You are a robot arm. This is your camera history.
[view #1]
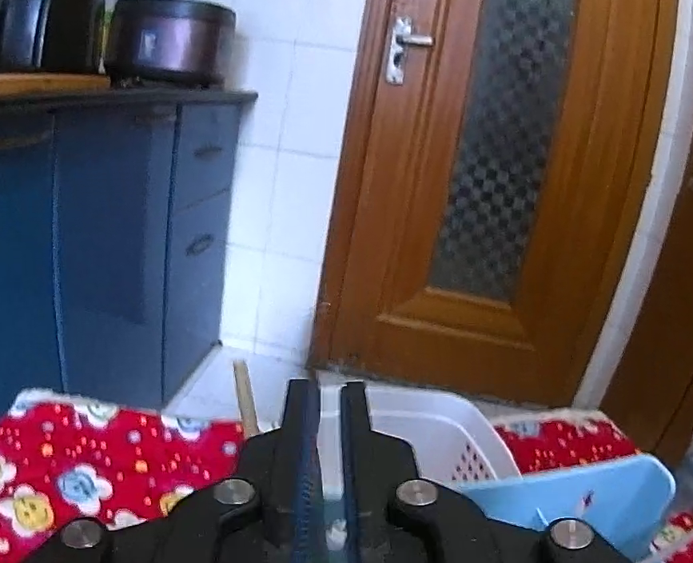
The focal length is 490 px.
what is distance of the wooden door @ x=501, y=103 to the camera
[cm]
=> 121.3 centimetres or so.
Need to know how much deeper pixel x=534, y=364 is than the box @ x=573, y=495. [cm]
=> 124.1 centimetres farther.
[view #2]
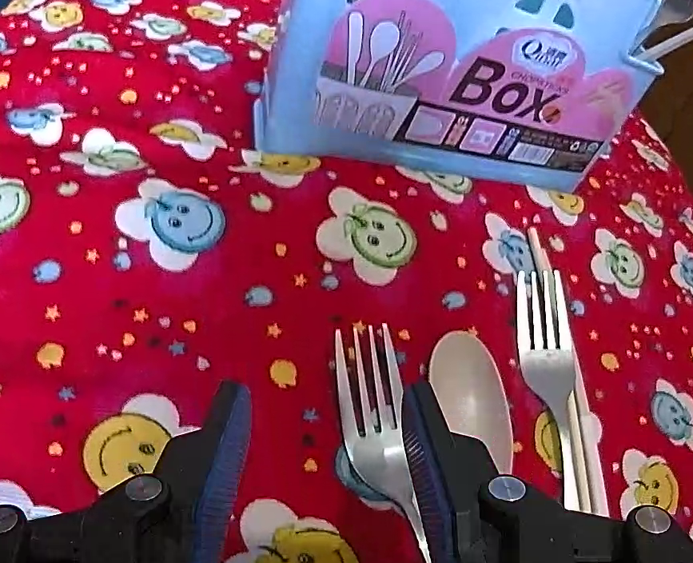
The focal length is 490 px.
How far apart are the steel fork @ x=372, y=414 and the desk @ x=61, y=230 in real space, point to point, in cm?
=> It comes to 12.5 centimetres.
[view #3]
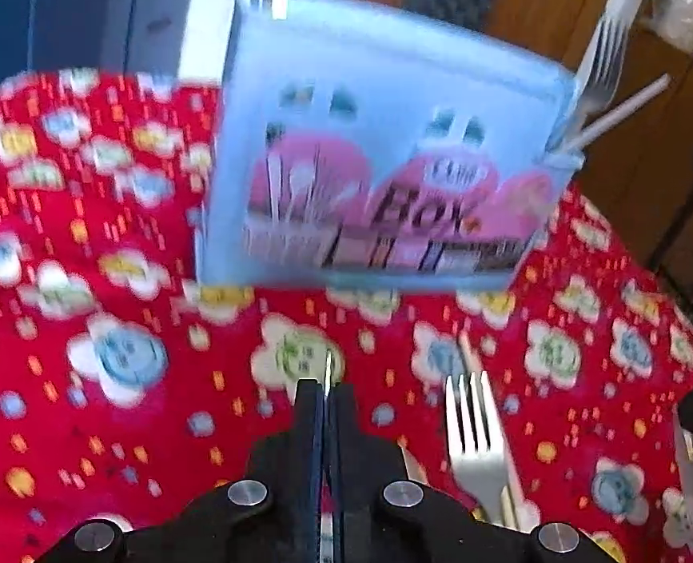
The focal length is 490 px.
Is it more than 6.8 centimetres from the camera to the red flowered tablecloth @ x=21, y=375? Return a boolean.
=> true
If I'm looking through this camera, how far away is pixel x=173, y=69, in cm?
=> 132.0 centimetres, roughly.
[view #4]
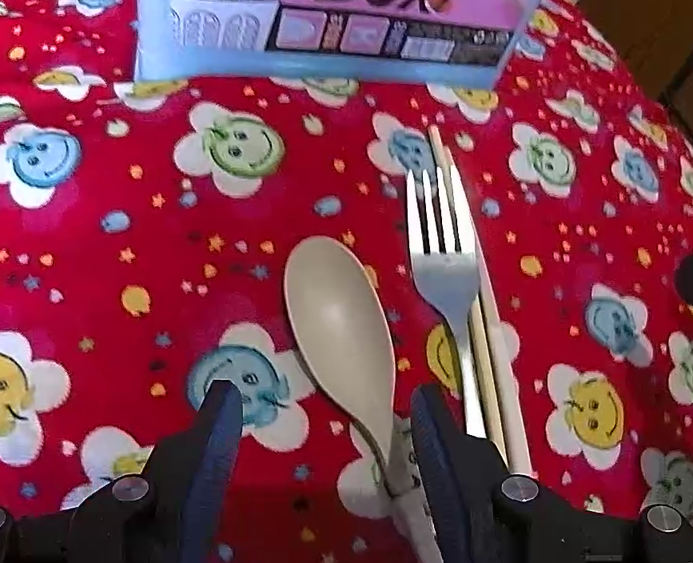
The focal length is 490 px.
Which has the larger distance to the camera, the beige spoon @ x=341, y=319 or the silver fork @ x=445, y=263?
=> The silver fork is further away.
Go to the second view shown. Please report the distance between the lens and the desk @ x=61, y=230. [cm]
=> Estimated at 15.3 centimetres.
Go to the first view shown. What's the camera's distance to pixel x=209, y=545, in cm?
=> Roughly 6.4 centimetres from the viewpoint.
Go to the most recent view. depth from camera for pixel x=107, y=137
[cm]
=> Maybe 15.8 centimetres.
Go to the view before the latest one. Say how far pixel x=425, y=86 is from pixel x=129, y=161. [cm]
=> That's roughly 21.8 centimetres.
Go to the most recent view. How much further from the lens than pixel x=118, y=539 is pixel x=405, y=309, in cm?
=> Approximately 10.1 centimetres.
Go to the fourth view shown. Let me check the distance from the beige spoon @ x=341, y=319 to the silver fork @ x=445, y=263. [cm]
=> ~4.9 centimetres
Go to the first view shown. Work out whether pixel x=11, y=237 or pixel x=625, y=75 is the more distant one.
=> Pixel x=625, y=75, I'd say.
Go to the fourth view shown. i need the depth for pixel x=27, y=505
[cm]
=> 9.9 centimetres from the camera.
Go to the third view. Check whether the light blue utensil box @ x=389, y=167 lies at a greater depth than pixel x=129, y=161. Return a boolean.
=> false
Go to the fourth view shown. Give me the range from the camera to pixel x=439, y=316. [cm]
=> It's roughly 16.4 centimetres from the lens.
